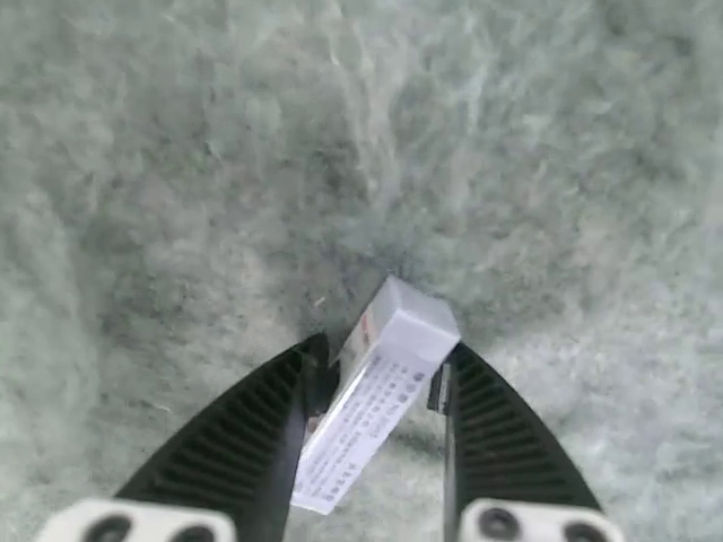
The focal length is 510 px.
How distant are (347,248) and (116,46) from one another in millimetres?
55

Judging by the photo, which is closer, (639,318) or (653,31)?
(653,31)

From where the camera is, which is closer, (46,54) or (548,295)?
(46,54)

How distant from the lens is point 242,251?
107 millimetres

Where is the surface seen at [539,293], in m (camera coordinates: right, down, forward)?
(0.037, 0.005, 0.114)

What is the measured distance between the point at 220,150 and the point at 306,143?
16mm

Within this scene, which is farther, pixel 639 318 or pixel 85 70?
pixel 639 318

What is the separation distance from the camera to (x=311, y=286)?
0.366ft

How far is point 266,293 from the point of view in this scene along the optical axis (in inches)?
4.42

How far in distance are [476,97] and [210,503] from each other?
3.27 inches

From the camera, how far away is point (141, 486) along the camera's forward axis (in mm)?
81

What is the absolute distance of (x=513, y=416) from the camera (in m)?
0.10

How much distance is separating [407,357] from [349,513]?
2.80 inches

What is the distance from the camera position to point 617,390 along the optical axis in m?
0.13

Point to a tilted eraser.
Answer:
[380, 388]

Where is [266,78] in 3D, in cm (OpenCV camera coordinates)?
(-1.9, -3.5, 9.1)

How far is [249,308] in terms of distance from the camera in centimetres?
11.4

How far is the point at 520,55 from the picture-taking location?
0.296 feet
